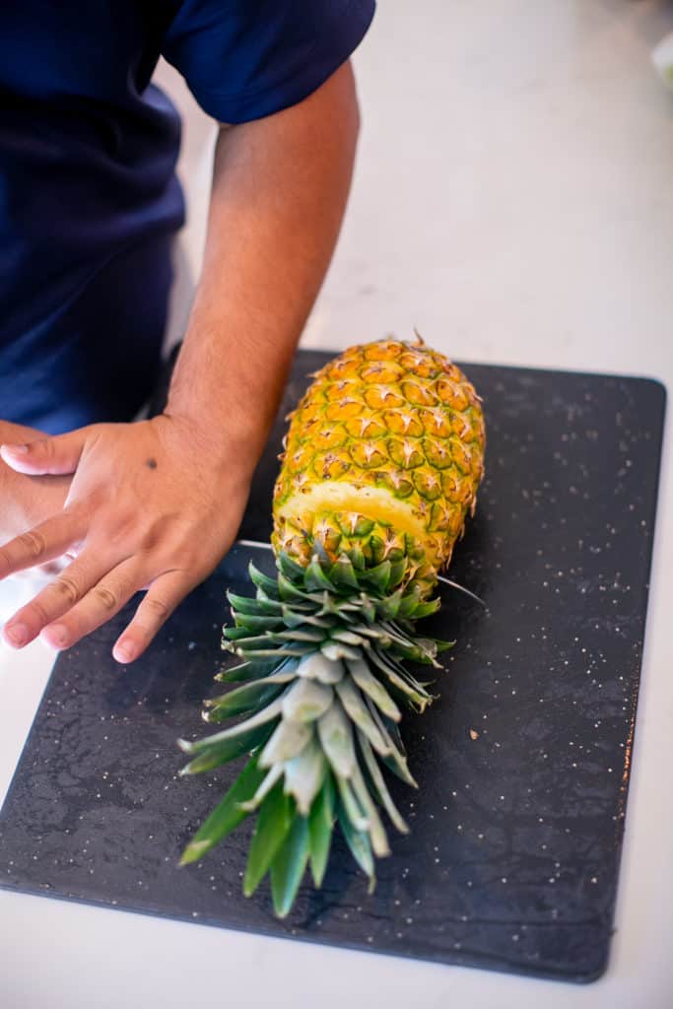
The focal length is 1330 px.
Q: If you measured from the camera, how much farther would the surface at (648,587) be than the pineapple near (341,613) (millimeters)? Tell me briefly.
A: Roughly 116 mm farther from the camera.
Q: Which one is closer up, the surface at (303,731) or the surface at (149,483)? Tell me briefly.
A: the surface at (303,731)
Q: How far does the pineapple crown lie from the point of view of this shot (millimeters)? Tell me briefly.
A: 618 mm.
Q: please estimate depth for the surface at (103,601)
Report lengths in millimeters. Tell me briefly.
A: Looks like 710 mm.
Q: How far apart are the pineapple near (341,613) and the pineapple crown near (316,714) in real space, point to point (millimeters)? Tell me briefly.
A: Approximately 60 mm.
Q: Could you work out the distance between the surface at (103,601) and the surface at (648,587) (millimeters)? Tell me briefly.
A: Best guess: 311 mm.
Q: From the surface at (149,483), how far is the surface at (303,731) (millimeters)? Tell me briefly.
A: roughly 211 mm
